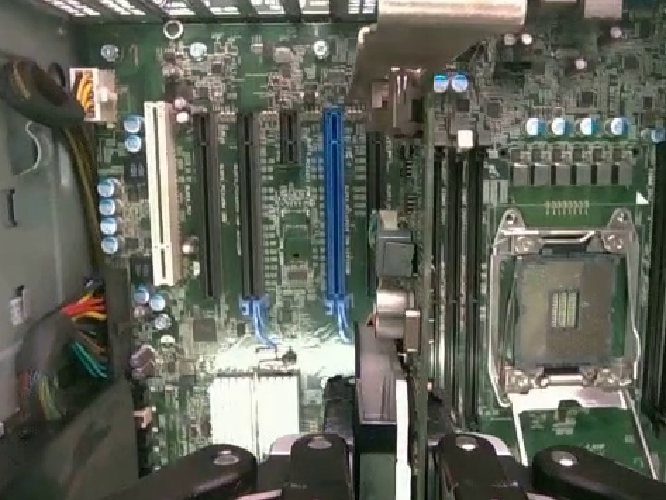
How far is the spot at (663, 13) from me, looking through this camera in mm? Return JSON.

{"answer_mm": 253}

Can you tell if the spot at (552, 407) is more than 500 millimetres away from the camera? Return JSON.

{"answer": false}

camera to the spot at (468, 116) distance pls
Measure in mm. Return JSON.

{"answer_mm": 262}

Give me the range from the camera to the spot at (449, 78). Measure in mm. Return JSON.

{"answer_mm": 259}

Camera-to-spot at (368, 199) range in mm? Return JSON.

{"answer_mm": 267}

How far does the spot at (220, 302) lie from the point of view of this shot in mm? Return JSON.

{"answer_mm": 278}

